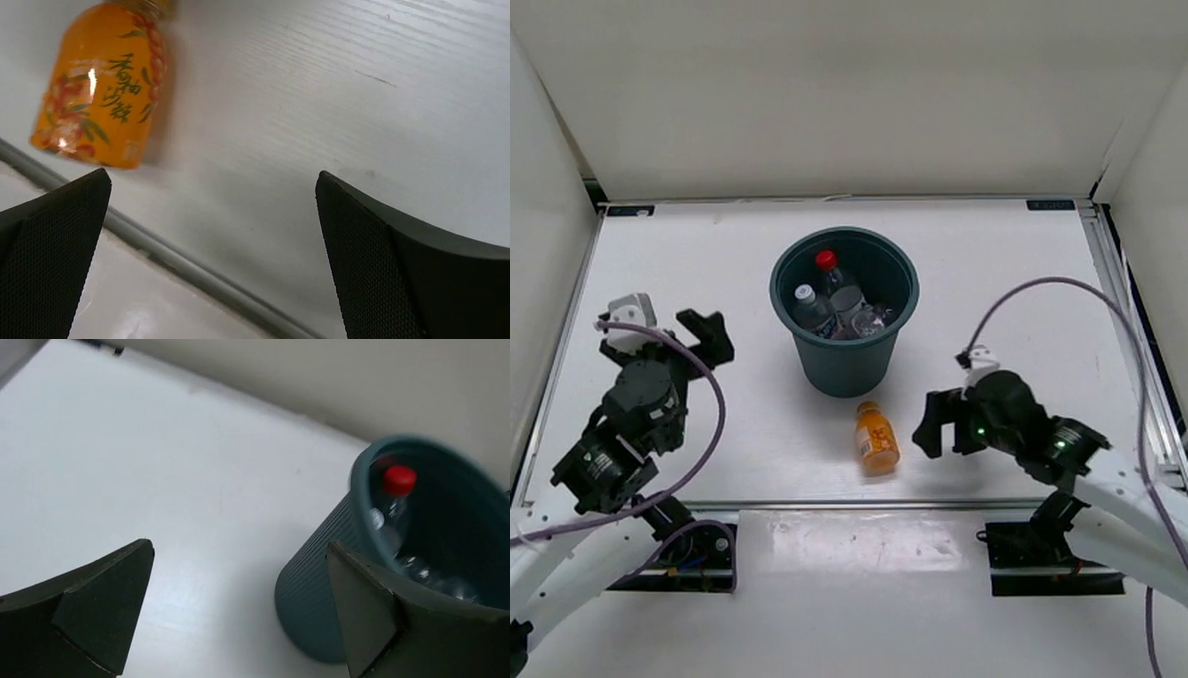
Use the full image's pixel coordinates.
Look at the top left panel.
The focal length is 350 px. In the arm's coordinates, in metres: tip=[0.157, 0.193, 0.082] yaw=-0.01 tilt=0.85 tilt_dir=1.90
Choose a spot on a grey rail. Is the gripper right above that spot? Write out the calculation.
Grey rail: pixel (190, 264)
Spot straight below the gripper: (255, 158)
Error right in the image ≈ -0.045 m
Error up in the image ≈ -0.076 m
Image right, in the arm's axes = (cos(yaw), sin(yaw)) = (cos(-0.01), sin(-0.01)) = (1.000, -0.010)
Image up, in the arm's axes = (-sin(yaw), cos(yaw)) = (0.010, 1.000)
Move = error right · image right + error up · image up = -0.045 · (1.000, -0.010) + (-0.076) · (0.010, 1.000) = (-0.046, -0.076) m
Goal = tip + move = (0.157, 0.193) + (-0.046, -0.076) = (0.111, 0.117) m
Distance to move = √((-0.046)² + (-0.076)²) = 0.089 m
Lined up (within 0.02 m)? 0.089 ≥ 0.02, so no
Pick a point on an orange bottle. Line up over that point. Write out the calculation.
Orange bottle: pixel (105, 91)
Spot straight below the gripper: (255, 158)
Error right in the image ≈ -0.063 m
Error up in the image ≈ 0.038 m
Image right, in the arm's axes = (cos(yaw), sin(yaw)) = (cos(-0.01), sin(-0.01)) = (1.000, -0.010)
Image up, in the arm's axes = (-sin(yaw), cos(yaw)) = (0.010, 1.000)
Move = error right · image right + error up · image up = -0.063 · (1.000, -0.010) + 0.038 · (0.010, 1.000) = (-0.063, 0.039) m
Goal = tip + move = (0.157, 0.193) + (-0.063, 0.039) = (0.094, 0.232) m
Distance to move = √((-0.063)² + 0.039²) = 0.074 m
Lined up before the move (within 0.02 m)? 0.074 ≥ 0.02, so no
